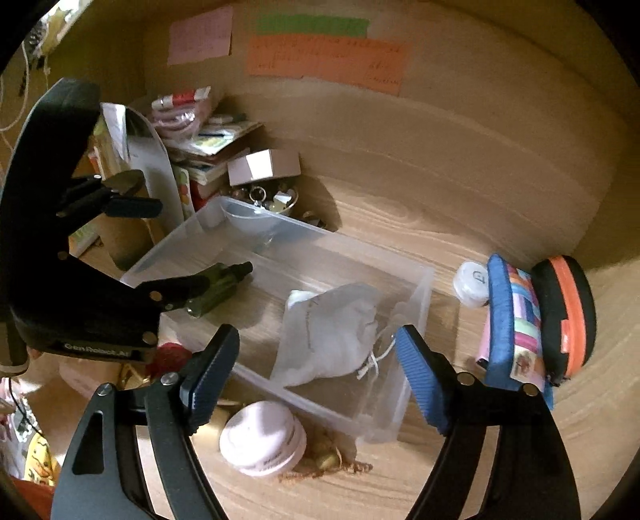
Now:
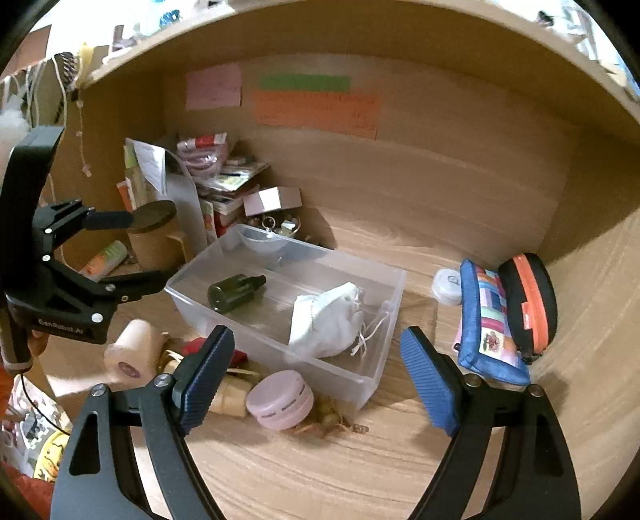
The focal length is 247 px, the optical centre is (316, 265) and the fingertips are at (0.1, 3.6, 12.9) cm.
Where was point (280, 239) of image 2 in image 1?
[271, 216]
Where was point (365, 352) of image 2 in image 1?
[375, 376]
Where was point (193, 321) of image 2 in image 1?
[161, 322]
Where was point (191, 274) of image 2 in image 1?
[161, 258]
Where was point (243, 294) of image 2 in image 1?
[224, 289]
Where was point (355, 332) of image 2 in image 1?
[366, 351]
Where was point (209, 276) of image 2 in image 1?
[184, 259]
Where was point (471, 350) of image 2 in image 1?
[501, 372]
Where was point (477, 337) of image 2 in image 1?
[509, 358]
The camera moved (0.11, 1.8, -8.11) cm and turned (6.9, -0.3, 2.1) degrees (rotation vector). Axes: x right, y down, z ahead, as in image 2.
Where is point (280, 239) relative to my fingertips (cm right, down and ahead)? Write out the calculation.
Match in image 1: (271, 216)
Lens distortion: small
With the camera's turn undone = (271, 216) rotated by (-6.9, 0.3, -2.1) degrees = (272, 248)
Parallax in y = 248 - 239 = 9 px, too small to triangulate
Estimated depth ≈ 35.2 cm
Right of the camera ≈ -5.2 cm
Down from the camera ≈ -3.9 cm
Offset = (right, down, depth) - fingertips = (-5.2, -3.9, 35.2) - (0.1, 3.6, 12.9) = (-5.3, -7.5, 22.3) cm
Between the fingers? no
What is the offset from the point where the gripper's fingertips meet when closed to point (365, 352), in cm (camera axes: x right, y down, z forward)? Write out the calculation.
Match in image 1: (375, 376)
Lens distortion: small
With the camera's turn undone = (375, 376) rotated by (-6.9, 0.3, -2.1) degrees = (385, 412)
Parallax in y = 412 - 352 = 60 px
Pixels from centre = 412 - 265 = 147 px
Depth = (focal length · move down - pixels from centre · move ahead) / parallax = (247 · 1.8 - 147 · (-8.11)) / 60 = (444.6 - (-1192.17)) / 60 = 1636.77 / 60 = 27.3 cm
Right of the camera ≈ 5.7 cm
Down from the camera ≈ 10.1 cm
Offset = (right, down, depth) - fingertips = (5.7, 10.1, 27.3) - (0.1, 3.6, 12.9) = (5.6, 6.5, 14.4) cm
Between the fingers? no
